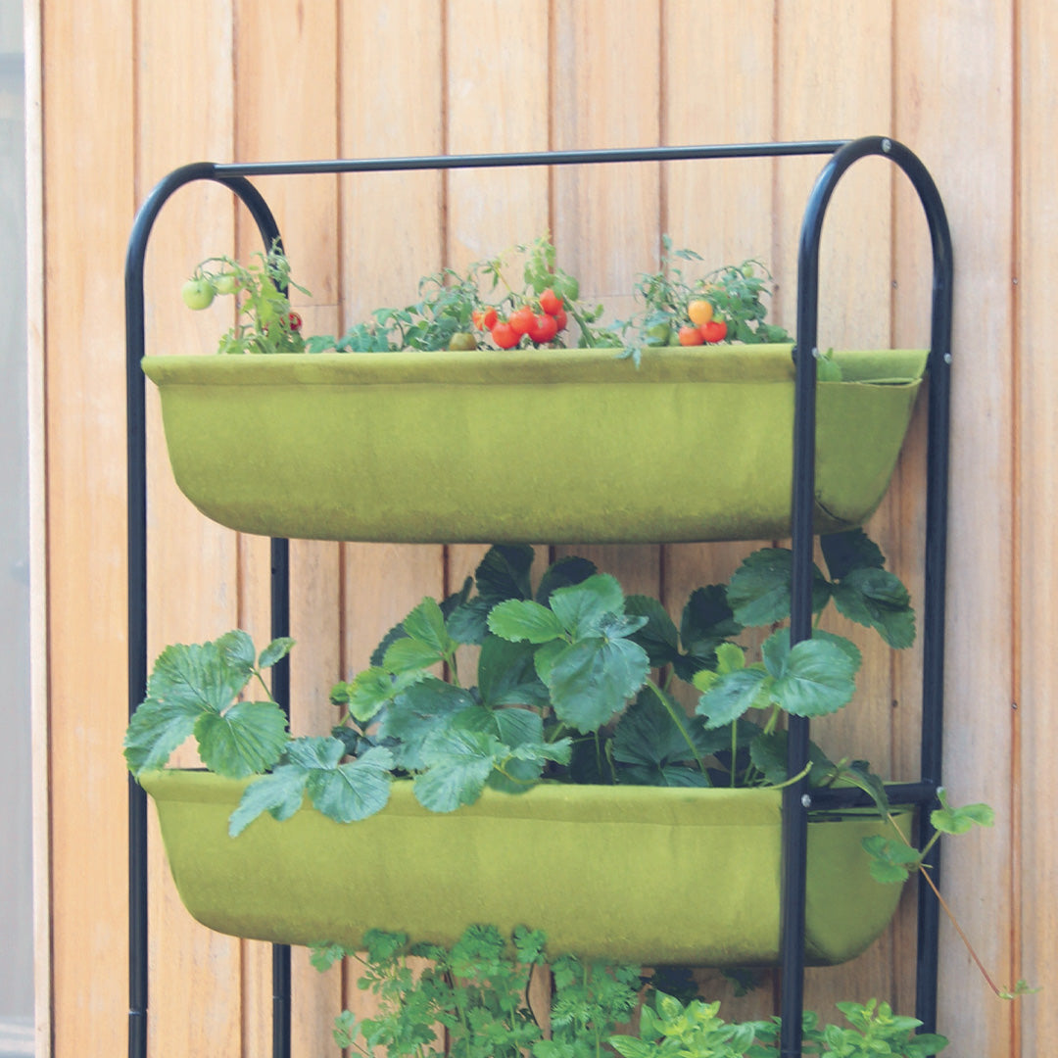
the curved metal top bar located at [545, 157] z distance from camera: 156 centimetres
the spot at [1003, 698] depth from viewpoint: 166 centimetres
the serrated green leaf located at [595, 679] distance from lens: 147 centimetres
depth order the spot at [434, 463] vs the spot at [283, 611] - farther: the spot at [283, 611]
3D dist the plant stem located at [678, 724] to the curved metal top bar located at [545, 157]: 49 centimetres
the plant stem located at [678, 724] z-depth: 155 centimetres
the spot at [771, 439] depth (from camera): 146 centimetres
